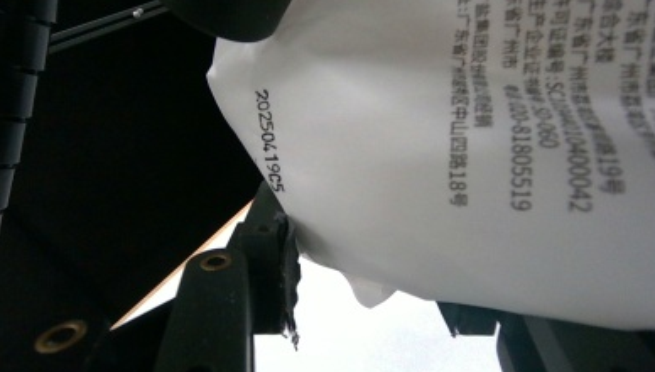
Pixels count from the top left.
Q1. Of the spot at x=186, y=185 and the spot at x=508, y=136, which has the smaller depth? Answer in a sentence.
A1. The spot at x=508, y=136 is closest.

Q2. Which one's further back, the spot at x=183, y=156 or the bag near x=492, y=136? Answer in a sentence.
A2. The spot at x=183, y=156 is further.

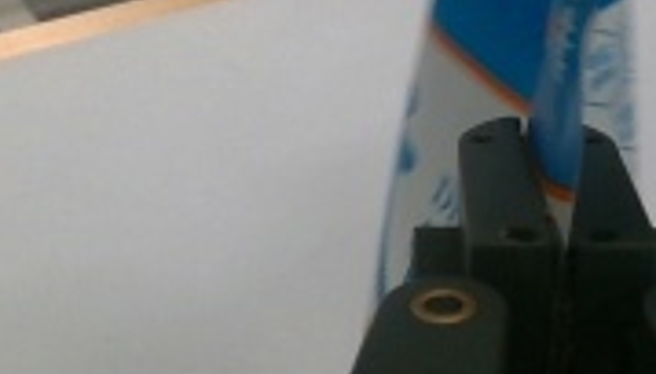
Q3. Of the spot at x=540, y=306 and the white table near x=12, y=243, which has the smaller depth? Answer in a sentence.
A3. The spot at x=540, y=306 is closest.

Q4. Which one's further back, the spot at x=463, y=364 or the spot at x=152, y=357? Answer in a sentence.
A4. The spot at x=152, y=357 is further.

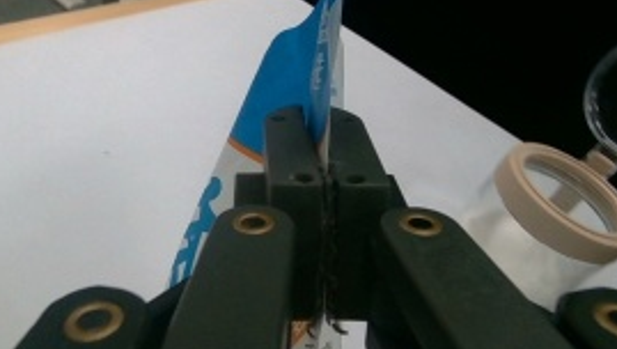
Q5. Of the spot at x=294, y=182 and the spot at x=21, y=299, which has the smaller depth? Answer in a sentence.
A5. The spot at x=294, y=182 is closest.

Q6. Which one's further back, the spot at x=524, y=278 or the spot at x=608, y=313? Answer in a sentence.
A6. The spot at x=524, y=278 is further.

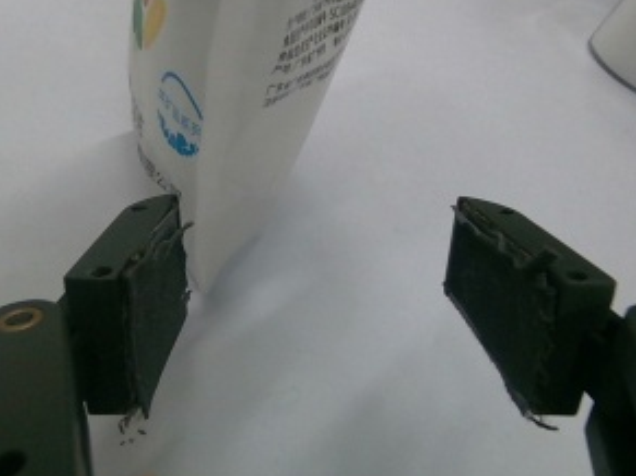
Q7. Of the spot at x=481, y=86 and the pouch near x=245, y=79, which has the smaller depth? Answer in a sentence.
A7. The pouch near x=245, y=79 is closest.

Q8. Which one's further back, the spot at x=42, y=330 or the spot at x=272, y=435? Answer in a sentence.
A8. The spot at x=272, y=435 is further.

